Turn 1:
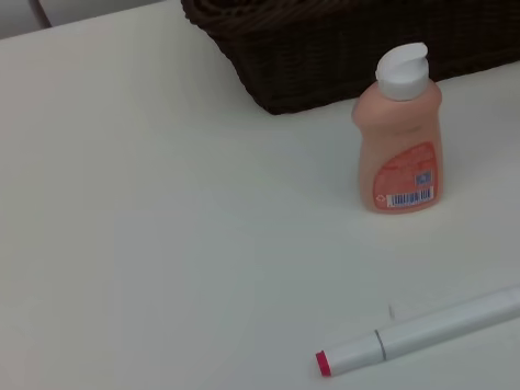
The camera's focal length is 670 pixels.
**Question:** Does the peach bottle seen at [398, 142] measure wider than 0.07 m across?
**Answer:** no

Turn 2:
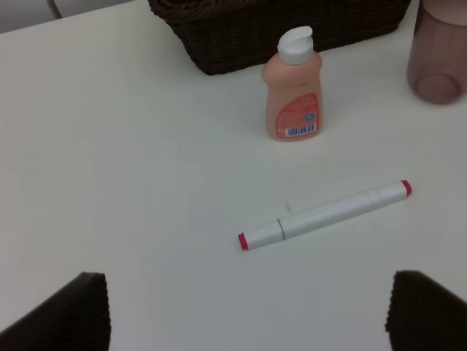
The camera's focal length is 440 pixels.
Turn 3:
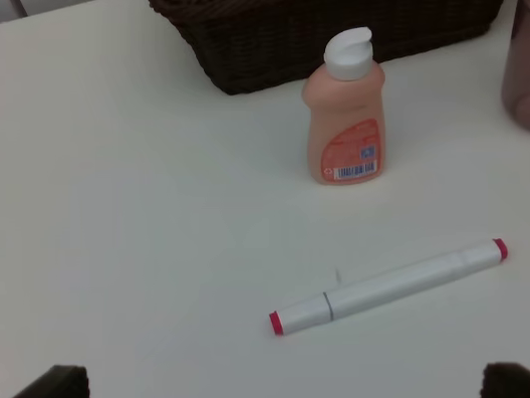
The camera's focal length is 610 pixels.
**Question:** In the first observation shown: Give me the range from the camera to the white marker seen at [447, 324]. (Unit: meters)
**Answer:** 0.384 m

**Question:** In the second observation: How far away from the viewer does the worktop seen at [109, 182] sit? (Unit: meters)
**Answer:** 0.439 m

